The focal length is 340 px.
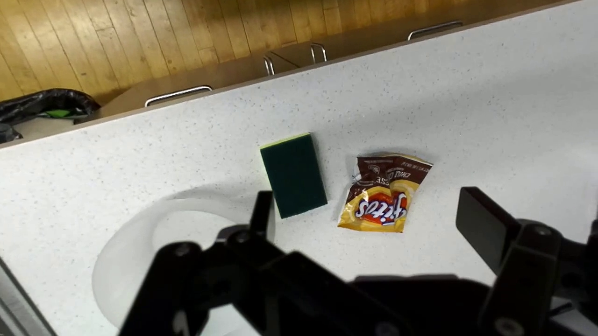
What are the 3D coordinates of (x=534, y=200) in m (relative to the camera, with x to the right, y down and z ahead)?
(0.405, 0.064, 0.595)

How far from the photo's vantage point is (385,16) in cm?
128.9

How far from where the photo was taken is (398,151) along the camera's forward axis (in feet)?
1.65

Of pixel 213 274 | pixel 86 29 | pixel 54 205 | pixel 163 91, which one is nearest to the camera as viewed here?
pixel 213 274

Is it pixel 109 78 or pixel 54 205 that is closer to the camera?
pixel 54 205

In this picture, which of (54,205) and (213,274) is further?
(54,205)

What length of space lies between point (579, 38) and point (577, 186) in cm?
26.1

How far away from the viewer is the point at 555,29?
1.579 ft

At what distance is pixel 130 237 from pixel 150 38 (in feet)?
3.10

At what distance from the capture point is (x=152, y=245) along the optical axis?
1.545ft

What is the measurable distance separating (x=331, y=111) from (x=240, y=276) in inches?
14.58

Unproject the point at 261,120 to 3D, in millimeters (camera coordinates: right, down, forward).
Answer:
(-53, -57, 442)

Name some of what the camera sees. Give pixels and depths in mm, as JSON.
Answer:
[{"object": "bowl", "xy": [124, 266], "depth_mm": 428}]

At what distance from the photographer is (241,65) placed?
3.614ft

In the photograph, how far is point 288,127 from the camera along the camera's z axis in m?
0.45

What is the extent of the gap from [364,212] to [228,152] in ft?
0.69

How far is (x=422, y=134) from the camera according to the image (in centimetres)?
50.0

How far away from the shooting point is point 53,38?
1.09 metres
